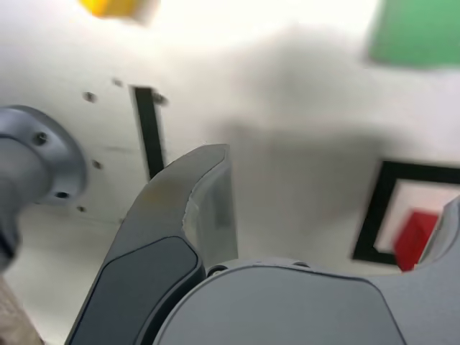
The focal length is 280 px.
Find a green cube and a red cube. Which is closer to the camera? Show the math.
Green cube: at (424, 32), depth ≈ 16.0 cm
Red cube: at (417, 238), depth ≈ 20.4 cm
Comparison: 16.0 < 20.4
Closer: green cube
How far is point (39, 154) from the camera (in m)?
0.247
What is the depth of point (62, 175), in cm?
26.1
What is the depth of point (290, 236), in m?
0.258
